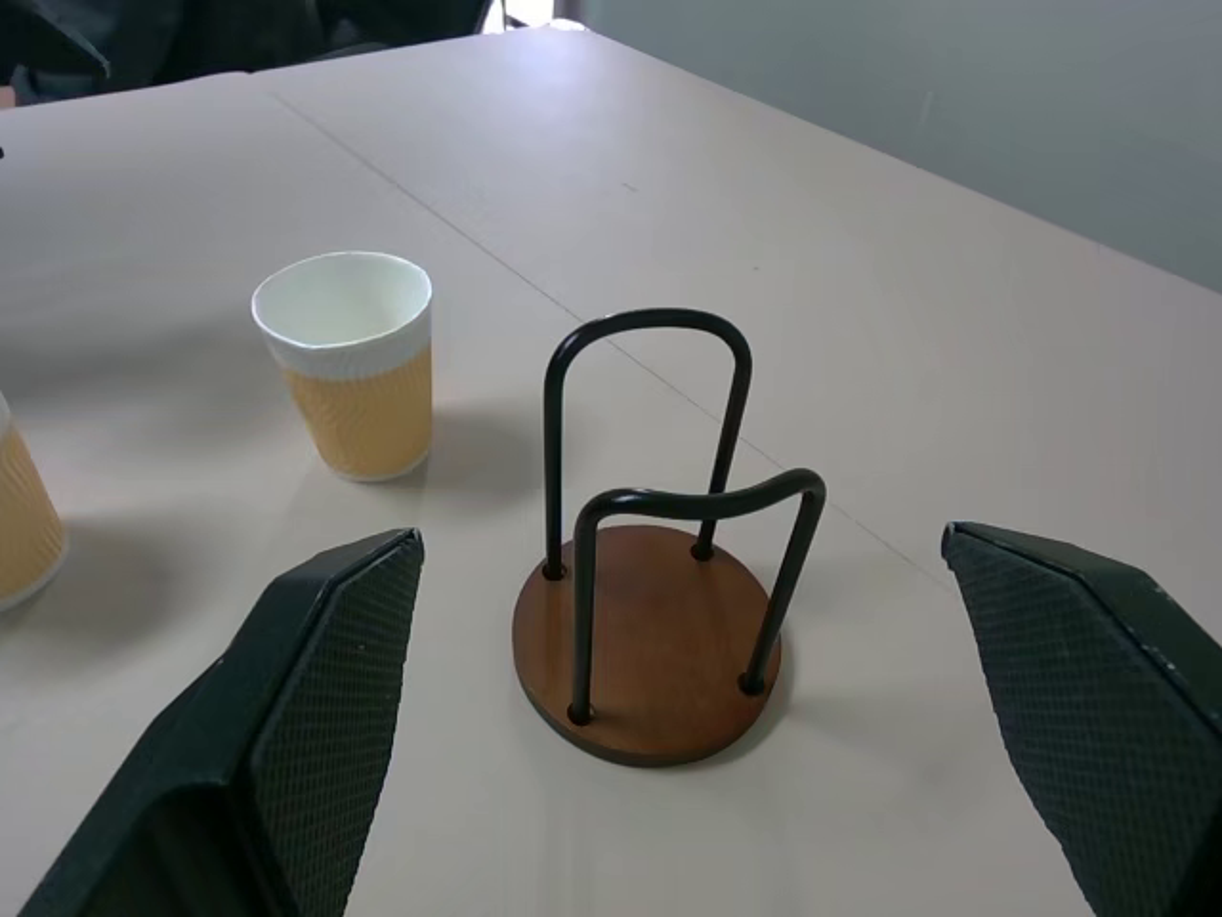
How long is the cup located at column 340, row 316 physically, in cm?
9.9 centimetres.
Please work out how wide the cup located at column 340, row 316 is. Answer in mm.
60 millimetres.
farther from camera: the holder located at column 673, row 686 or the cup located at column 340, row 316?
The cup.
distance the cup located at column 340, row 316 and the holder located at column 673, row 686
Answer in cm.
21.5 centimetres.
